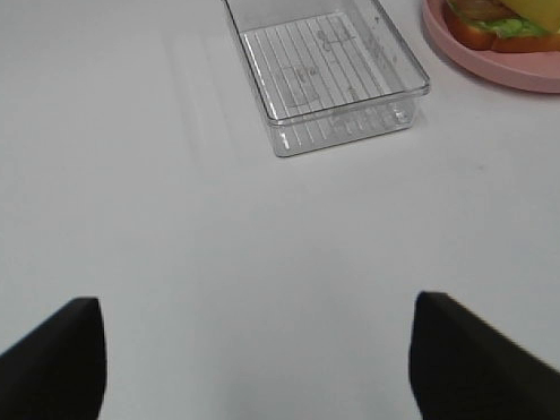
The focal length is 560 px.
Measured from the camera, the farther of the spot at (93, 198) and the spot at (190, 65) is the spot at (190, 65).
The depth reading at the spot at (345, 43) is 545 millimeters.
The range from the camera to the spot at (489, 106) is 491 millimeters.
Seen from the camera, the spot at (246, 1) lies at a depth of 539 millimeters.
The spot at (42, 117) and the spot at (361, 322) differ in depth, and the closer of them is the spot at (361, 322).
